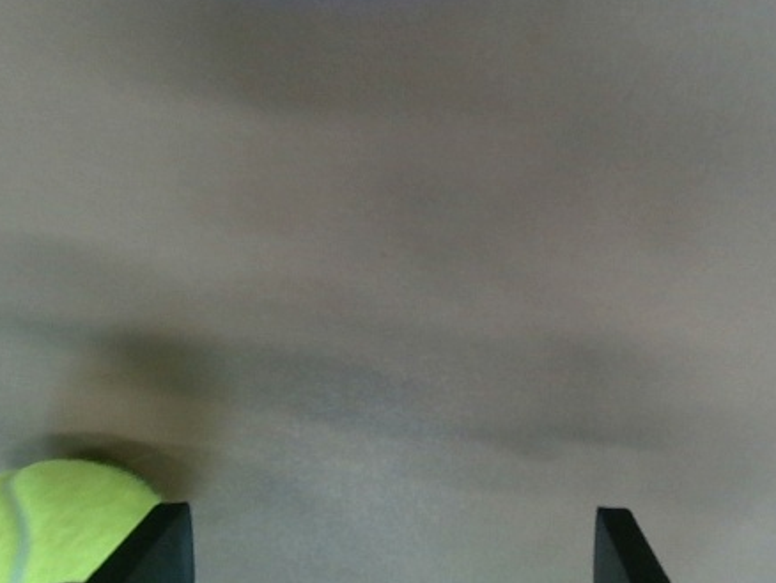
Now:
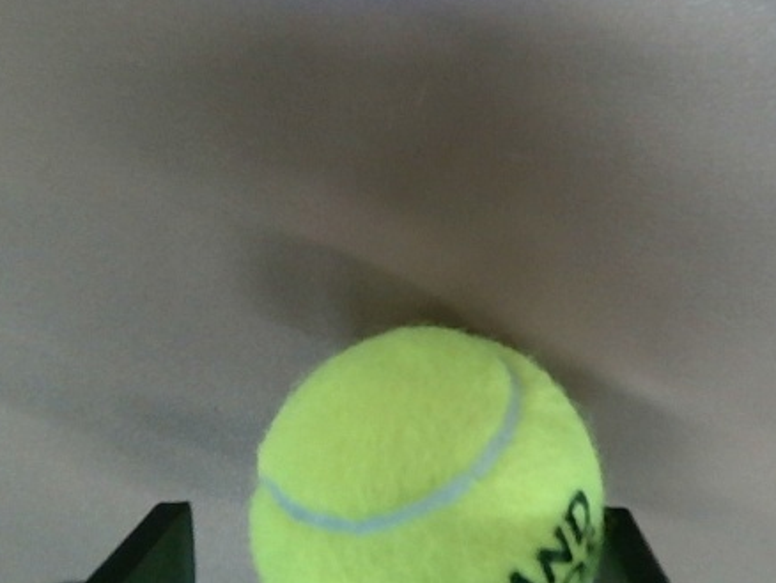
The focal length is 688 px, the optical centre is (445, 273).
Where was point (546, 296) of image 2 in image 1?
[71, 384]
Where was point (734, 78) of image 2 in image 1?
[83, 207]
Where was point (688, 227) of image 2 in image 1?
[131, 315]
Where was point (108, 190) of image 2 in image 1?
out of view
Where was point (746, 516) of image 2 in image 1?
[335, 504]
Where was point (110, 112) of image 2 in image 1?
out of view
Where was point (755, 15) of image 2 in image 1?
[64, 160]
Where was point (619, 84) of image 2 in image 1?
[7, 231]
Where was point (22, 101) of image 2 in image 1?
out of view
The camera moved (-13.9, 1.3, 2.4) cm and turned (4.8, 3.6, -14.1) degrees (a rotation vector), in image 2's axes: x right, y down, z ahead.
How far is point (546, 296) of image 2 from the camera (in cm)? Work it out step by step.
In image 1: (71, 384)
Lens distortion: small
Without the rotation = (71, 384) rotated by (-4.8, -3.6, 14.1) degrees = (-16, 343)
Disparity in x = -16 - 546 = -562 px
Pixels from centre = -16 - 445 = -461 px
Depth = (focal length * move right - pixels from centre * move ahead) / disparity = (688 * (-13.9) - (-461) * 2.4) / (-562) = (-9563.2 - (-1106.4)) / (-562) = -8456.8 / (-562) = 15.0 cm
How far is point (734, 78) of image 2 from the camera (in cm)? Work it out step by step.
In image 1: (83, 207)
Lens distortion: small
Without the rotation = (83, 207) rotated by (-4.8, -3.6, 14.1) degrees = (51, 169)
Disparity in x = 51 - 734 = -683 px
Pixels from centre = 51 - 445 = -394 px
Depth = (focal length * move right - pixels from centre * move ahead) / disparity = (688 * (-13.9) - (-394) * 2.4) / (-683) = (-9563.2 - (-945.6)) / (-683) = -8617.6 / (-683) = 12.6 cm
